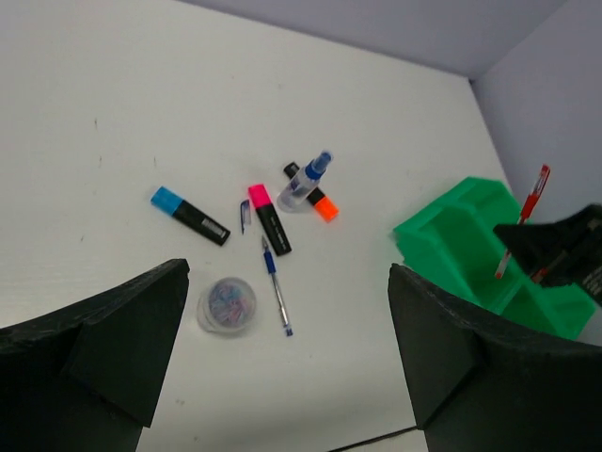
Give the 3D distance separating pixel (216, 244) and pixel (426, 333). I need it in centimetres. Leave out the unit. 40.1
Depth estimate for pixel (382, 42), please. I need it in centimetres. Leave out the unit. 77.1
Please give distance of pixel (589, 154) from pixel (560, 102). I need it in centimetres. Leave out the unit. 12.9
Measure how far pixel (382, 42) and pixel (519, 431) are from each other. I need it in centimetres. Leave out the unit. 83.6
Distance of pixel (61, 387) from the lens? I need it in centimetres. Leave out the unit. 7.2
Need depth of pixel (560, 102) from the camera. I need it in centimetres. Leave out the unit. 75.3
Please report the distance between the lens and pixel (589, 154). I need it in centimetres. Leave out the unit. 70.7
